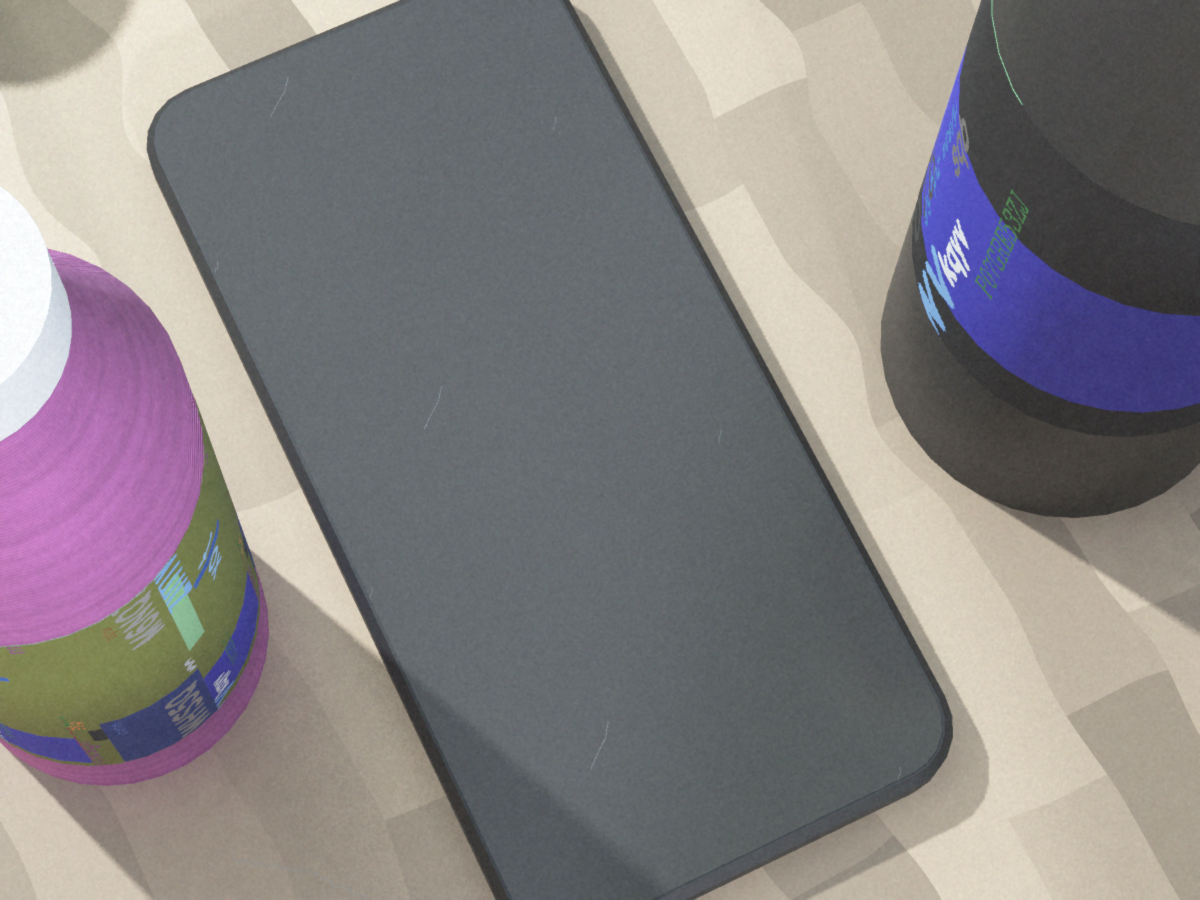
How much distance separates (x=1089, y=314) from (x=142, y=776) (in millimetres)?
163

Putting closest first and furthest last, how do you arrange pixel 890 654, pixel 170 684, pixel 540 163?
pixel 170 684
pixel 890 654
pixel 540 163

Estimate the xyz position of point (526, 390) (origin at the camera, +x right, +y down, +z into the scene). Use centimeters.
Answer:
(-1.2, -1.0, 42.4)

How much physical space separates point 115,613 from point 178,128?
5.12 inches

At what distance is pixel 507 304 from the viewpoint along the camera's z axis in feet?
1.408

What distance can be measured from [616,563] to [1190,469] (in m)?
0.095

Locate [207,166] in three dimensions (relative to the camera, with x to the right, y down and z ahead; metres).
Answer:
(-0.065, -0.047, 0.436)

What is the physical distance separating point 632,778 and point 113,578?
110 millimetres

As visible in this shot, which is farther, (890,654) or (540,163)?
(540,163)

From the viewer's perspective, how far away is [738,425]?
1.388 feet

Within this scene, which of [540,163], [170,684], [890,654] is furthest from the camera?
[540,163]

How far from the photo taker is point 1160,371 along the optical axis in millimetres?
364

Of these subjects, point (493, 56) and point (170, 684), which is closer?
point (170, 684)

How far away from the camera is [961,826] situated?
16.17 inches

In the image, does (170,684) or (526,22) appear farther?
(526,22)

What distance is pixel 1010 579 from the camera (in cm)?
42.4

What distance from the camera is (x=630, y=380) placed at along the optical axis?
1.395 feet

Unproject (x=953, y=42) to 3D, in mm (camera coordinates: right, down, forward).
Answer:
(61, -71, 456)

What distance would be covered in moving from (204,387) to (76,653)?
10.1 cm

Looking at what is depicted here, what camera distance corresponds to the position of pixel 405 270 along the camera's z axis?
0.431 metres

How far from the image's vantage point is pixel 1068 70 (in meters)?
0.307

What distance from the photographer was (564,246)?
43.3 centimetres

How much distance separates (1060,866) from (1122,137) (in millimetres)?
143
